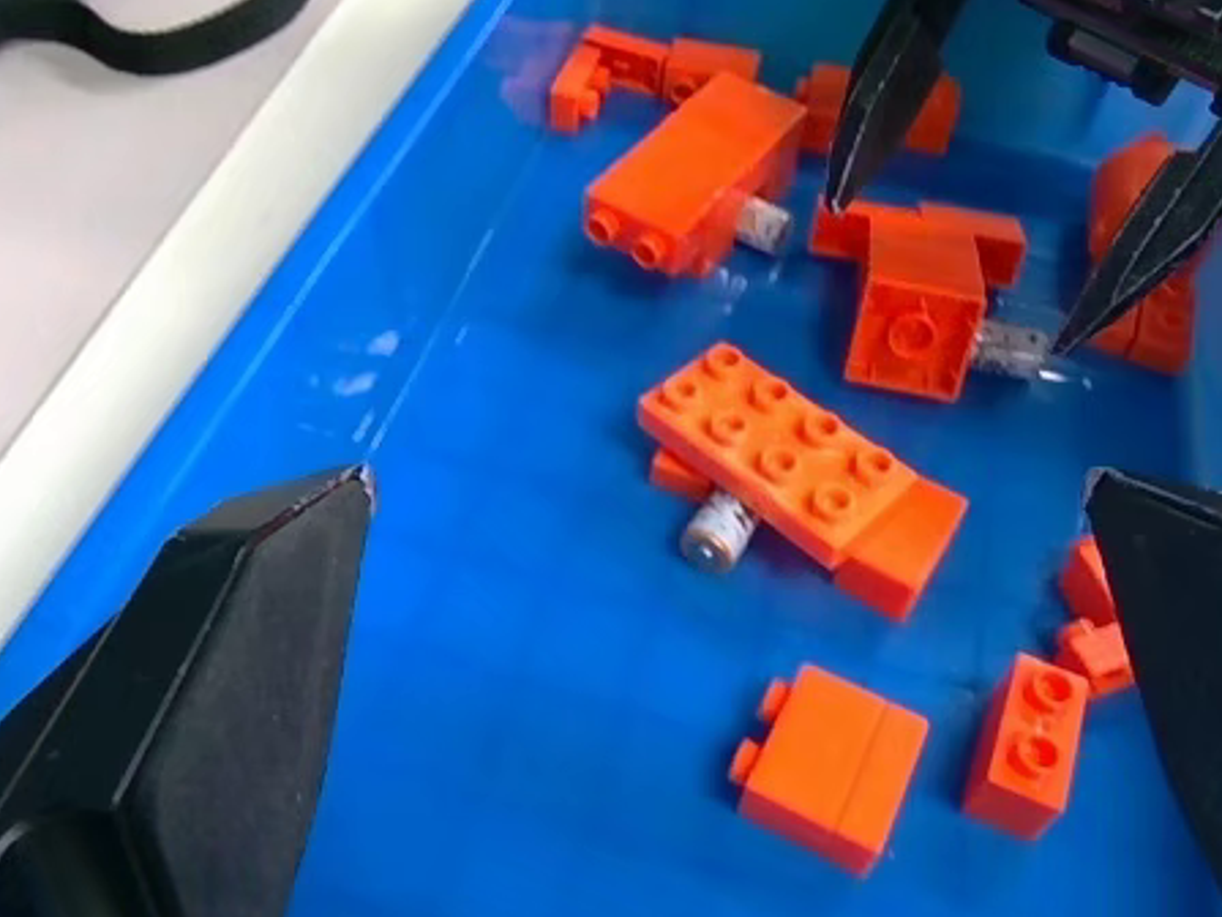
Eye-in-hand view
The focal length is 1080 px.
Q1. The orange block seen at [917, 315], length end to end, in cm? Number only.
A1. 4.2

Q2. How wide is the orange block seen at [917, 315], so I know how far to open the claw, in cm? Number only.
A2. 2.9

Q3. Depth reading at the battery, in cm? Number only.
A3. 28.1

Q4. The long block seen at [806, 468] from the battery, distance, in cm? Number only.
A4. 7.9

